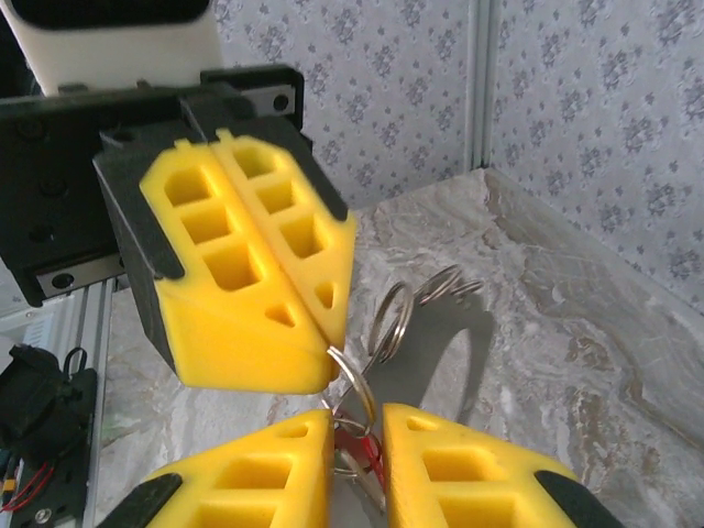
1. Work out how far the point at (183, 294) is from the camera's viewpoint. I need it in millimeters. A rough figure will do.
86 mm
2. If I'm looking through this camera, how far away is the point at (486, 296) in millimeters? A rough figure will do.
591 mm
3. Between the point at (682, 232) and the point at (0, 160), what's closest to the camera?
the point at (0, 160)
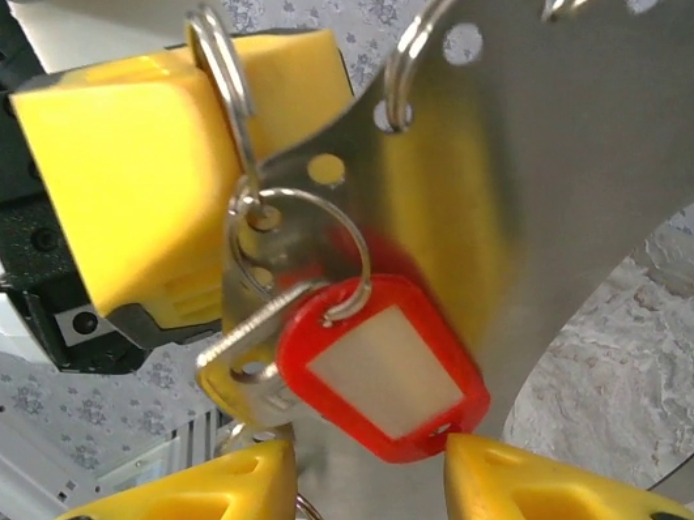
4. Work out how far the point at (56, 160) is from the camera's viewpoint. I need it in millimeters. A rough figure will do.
71 mm
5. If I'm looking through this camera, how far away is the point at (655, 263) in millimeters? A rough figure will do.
665 mm
